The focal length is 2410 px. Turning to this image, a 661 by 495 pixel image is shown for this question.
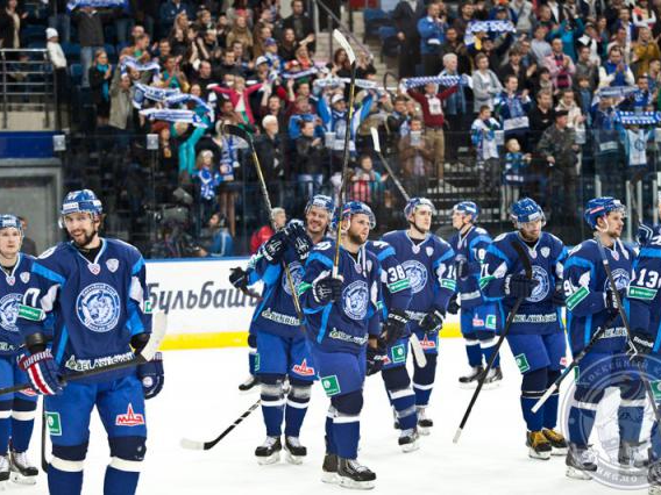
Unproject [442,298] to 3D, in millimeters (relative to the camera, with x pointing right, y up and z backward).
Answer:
(742, -335, -15958)

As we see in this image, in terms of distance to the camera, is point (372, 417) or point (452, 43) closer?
point (372, 417)

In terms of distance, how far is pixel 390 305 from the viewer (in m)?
14.2

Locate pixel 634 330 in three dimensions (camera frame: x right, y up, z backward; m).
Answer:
(1.47, -0.40, -11.64)

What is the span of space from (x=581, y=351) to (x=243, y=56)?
49.3 feet

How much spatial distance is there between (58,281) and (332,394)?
106 inches

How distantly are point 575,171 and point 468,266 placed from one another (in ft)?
22.4

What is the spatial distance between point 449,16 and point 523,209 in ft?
55.1

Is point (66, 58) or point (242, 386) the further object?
point (66, 58)

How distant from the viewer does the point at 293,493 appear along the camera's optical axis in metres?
12.9

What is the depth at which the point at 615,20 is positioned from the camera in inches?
1273

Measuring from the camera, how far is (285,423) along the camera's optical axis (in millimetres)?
14424

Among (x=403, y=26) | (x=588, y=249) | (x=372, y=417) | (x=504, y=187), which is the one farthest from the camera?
(x=403, y=26)

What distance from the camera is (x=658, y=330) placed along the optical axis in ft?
38.3

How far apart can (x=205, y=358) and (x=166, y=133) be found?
2.75 meters

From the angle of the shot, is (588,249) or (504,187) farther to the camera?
(504,187)

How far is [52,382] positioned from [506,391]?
931 cm

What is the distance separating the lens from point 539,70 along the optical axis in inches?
1164

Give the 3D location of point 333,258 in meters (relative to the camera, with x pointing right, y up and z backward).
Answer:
(0.02, -0.06, -12.89)

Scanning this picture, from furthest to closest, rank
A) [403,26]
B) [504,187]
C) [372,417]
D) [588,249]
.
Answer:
[403,26] > [504,187] > [372,417] > [588,249]

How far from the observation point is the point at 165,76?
26.2 m

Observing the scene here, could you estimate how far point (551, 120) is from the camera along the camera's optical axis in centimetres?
2773

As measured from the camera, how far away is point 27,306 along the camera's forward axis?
1039 cm
